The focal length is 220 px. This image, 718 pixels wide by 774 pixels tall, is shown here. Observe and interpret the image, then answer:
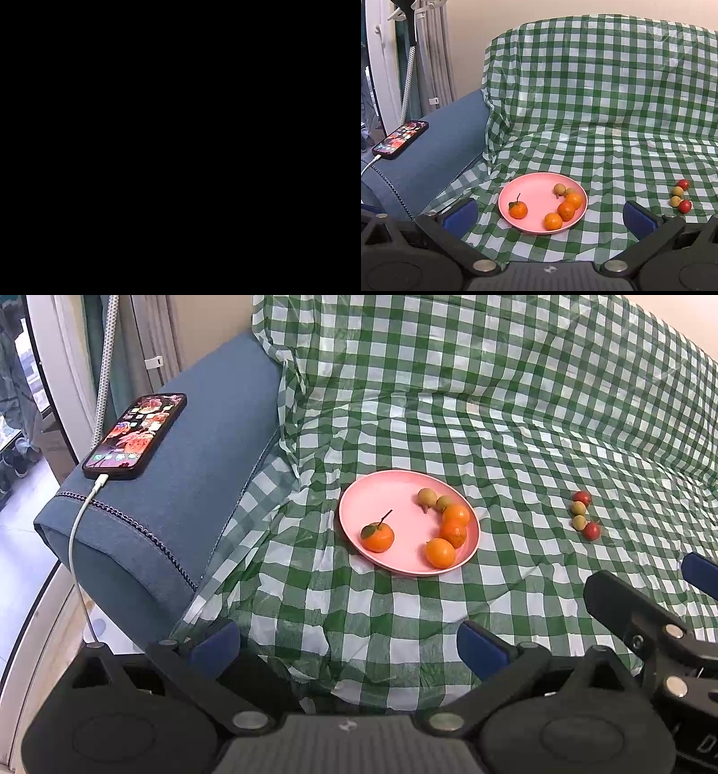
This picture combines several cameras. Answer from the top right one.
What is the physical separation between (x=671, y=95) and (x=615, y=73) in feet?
0.74

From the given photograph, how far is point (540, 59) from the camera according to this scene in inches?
31.40

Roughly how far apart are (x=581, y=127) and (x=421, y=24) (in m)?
0.81

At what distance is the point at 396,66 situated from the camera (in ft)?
3.08

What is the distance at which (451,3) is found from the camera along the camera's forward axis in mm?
983

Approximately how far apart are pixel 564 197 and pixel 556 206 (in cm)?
3.7

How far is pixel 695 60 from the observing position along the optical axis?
0.63 m

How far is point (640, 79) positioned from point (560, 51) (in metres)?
0.31

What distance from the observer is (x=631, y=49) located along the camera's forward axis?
696 millimetres

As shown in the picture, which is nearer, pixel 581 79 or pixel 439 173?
pixel 439 173

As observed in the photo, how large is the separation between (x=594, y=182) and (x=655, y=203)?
172 millimetres

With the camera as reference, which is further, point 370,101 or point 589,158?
point 370,101

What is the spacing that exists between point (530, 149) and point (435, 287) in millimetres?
662

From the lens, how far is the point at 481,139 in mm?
655

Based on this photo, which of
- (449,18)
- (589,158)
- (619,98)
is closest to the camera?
(589,158)

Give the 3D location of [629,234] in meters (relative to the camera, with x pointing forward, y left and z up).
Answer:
(0.390, -0.177, -0.175)

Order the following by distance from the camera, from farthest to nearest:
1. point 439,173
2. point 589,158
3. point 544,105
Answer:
point 544,105 → point 589,158 → point 439,173

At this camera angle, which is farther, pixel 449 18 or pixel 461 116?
pixel 449 18

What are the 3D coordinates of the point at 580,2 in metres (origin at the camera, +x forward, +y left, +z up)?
(0.811, -0.168, 0.617)

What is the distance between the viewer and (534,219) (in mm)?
461

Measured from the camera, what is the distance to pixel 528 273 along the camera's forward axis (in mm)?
54

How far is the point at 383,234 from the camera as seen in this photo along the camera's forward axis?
0.232 feet

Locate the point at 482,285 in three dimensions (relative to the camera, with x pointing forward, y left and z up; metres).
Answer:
(0.048, 0.015, -0.036)
